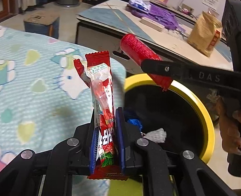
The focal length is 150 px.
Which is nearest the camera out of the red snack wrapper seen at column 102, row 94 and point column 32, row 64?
red snack wrapper seen at column 102, row 94
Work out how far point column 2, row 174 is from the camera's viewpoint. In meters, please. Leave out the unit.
0.048
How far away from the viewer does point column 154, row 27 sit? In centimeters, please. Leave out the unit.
84.7
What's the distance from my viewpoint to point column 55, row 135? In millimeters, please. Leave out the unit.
157
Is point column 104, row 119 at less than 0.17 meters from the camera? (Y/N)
Y
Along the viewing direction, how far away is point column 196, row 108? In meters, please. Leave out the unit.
0.365
